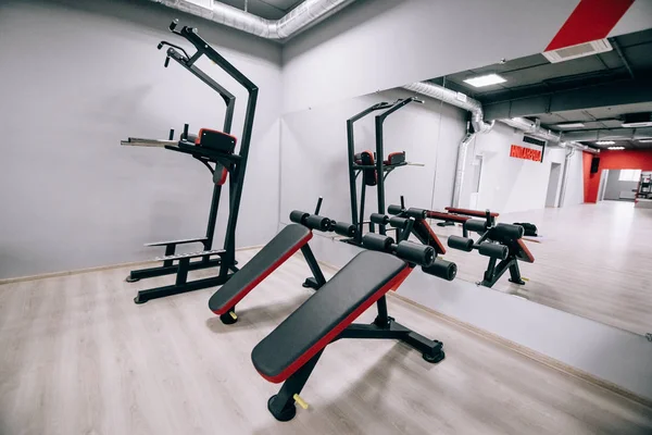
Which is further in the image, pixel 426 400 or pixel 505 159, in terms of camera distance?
pixel 505 159

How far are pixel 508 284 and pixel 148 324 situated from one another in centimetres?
290

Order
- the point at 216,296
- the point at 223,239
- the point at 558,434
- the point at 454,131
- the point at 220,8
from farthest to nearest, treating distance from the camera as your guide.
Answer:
the point at 223,239, the point at 220,8, the point at 454,131, the point at 216,296, the point at 558,434

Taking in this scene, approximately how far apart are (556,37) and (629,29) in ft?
1.10

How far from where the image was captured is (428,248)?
152 cm

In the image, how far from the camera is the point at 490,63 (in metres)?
2.13

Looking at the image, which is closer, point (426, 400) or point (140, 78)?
point (426, 400)

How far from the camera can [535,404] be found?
1529mm

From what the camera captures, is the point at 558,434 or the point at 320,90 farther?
the point at 320,90

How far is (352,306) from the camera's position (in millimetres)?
1442

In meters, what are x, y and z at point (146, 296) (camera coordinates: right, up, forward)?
(-1.57, -0.69, 2.46)

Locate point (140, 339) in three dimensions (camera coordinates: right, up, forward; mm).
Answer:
(-1288, -850, 1955)

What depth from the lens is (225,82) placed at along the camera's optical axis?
3775 millimetres

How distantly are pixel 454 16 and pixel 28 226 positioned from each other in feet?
14.3

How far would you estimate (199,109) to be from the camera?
11.9 feet

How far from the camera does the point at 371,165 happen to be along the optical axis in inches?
128

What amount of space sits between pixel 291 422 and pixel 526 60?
270 cm

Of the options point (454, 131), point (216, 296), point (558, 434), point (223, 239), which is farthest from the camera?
point (223, 239)

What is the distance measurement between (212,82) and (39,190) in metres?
2.04

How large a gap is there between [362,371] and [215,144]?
2.14m

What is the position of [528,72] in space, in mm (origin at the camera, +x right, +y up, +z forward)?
(1471, 1053, 2041)

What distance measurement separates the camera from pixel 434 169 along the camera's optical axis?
2.83 meters

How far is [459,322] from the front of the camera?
7.68 ft
